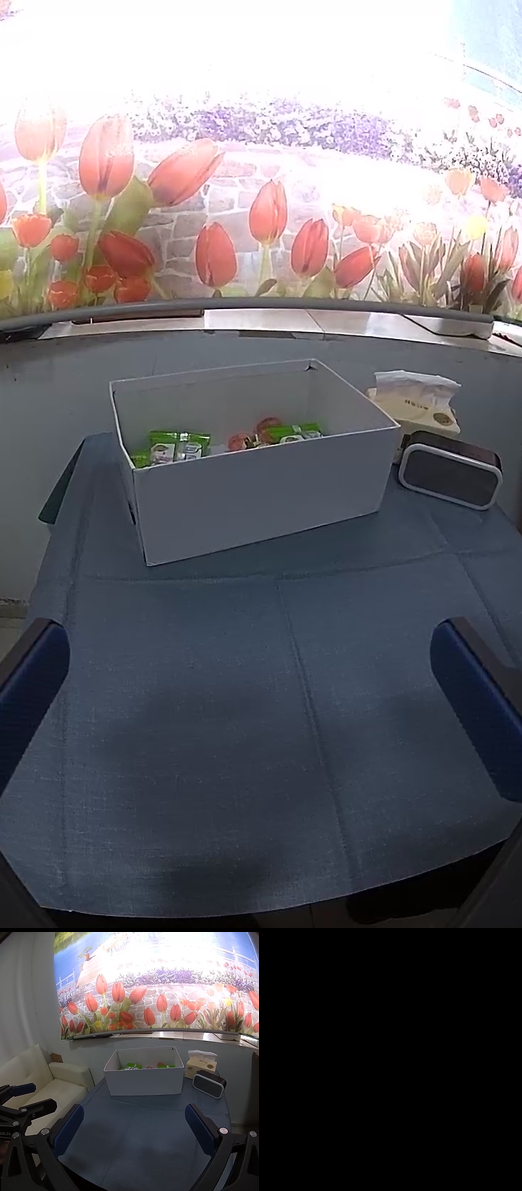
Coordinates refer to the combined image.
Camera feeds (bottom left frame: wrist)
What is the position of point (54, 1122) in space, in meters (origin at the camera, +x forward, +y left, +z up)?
(0.688, 0.552, -0.428)

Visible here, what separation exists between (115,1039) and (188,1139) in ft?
2.317

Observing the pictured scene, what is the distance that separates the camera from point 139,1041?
74.3cm

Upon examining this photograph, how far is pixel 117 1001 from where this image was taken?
64.2cm

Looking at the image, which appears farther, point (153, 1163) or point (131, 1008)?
point (131, 1008)

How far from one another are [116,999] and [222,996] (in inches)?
23.20

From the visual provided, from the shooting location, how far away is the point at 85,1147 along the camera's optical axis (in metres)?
0.281

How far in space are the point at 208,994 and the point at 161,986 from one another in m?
0.246

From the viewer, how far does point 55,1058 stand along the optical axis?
1.243m

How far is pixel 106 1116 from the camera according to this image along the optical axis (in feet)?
1.279

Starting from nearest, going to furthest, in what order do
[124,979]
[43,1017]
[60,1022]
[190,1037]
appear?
1. [124,979]
2. [190,1037]
3. [60,1022]
4. [43,1017]

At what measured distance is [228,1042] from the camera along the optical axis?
0.526 m

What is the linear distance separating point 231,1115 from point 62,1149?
110.8 cm

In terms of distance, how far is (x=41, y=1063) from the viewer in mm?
1093

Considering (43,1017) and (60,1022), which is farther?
(43,1017)

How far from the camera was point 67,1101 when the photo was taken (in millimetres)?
867

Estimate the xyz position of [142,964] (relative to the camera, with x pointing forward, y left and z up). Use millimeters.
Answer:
(491, -65, 513)
